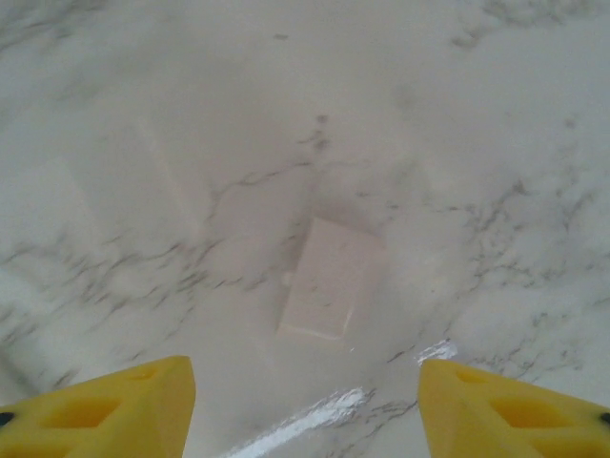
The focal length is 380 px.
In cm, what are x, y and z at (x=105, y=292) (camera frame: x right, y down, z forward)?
(-8.4, 2.5, 15.8)

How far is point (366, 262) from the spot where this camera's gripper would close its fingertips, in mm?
79

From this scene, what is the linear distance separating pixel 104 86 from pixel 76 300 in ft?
0.292

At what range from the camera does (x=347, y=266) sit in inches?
6.44

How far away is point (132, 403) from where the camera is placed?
6.7 centimetres

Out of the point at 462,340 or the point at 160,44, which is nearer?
the point at 160,44

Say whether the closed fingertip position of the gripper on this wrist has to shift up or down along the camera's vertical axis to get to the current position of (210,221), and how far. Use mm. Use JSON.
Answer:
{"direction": "up", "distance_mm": 40}

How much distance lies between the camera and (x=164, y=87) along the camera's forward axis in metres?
0.152

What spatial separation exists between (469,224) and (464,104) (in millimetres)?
52

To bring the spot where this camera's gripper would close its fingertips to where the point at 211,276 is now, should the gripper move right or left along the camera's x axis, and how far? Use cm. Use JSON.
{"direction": "left", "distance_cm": 4.1}

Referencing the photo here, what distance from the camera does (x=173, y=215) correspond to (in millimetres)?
157

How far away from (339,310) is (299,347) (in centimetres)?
2.4

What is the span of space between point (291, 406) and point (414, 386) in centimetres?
5.7

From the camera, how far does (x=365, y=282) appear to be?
165 mm

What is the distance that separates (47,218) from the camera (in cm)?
15.3

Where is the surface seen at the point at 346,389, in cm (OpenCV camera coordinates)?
(1.9, 7.1, 16.9)

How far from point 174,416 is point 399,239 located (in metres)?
0.115

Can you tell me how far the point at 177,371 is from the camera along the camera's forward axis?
3.26 inches

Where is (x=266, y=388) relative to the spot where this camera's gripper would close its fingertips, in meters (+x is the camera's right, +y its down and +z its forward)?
(-0.018, 0.034, 0.074)

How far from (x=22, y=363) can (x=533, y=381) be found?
0.229m

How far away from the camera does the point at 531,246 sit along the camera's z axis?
16.9 centimetres

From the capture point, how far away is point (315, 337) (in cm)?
16.6

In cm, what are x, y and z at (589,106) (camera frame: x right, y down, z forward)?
(12.6, -5.6, 16.5)

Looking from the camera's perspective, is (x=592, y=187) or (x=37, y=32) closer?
(x=37, y=32)
